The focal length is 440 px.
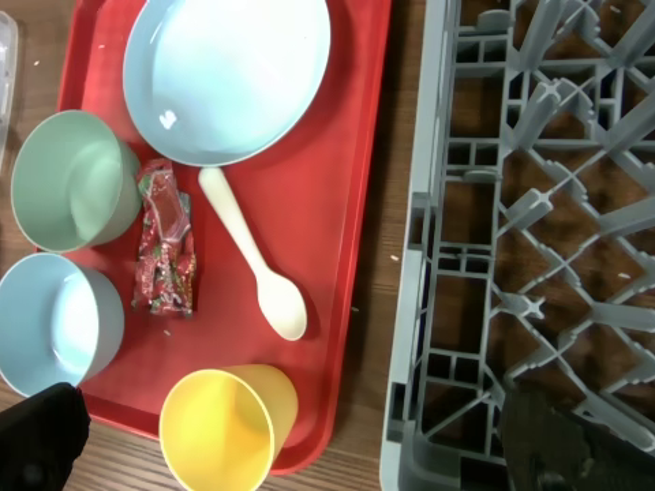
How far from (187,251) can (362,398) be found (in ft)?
0.589

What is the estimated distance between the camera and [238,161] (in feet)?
1.105

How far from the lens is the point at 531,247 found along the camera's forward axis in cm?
30.2

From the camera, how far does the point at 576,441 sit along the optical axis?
0.243 ft

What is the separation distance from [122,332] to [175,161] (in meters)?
0.154

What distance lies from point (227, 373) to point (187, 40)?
287mm

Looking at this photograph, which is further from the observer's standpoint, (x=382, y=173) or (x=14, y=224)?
(x=14, y=224)

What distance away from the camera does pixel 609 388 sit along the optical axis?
0.906 feet

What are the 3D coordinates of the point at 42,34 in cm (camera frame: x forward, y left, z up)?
(42.8, 29.3, 21.8)

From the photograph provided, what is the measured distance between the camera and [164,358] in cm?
36.1

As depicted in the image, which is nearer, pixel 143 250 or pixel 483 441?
pixel 483 441

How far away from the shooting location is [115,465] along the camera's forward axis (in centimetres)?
36.6

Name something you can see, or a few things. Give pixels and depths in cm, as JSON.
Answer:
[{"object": "rack", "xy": [580, 205], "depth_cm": 29.7}]

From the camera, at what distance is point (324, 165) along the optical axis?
0.342m

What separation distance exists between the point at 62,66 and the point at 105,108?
0.081 meters

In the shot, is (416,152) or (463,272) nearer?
(416,152)

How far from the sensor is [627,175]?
0.969ft

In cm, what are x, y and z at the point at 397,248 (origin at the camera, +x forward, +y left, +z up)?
(32.6, -5.0, -0.2)
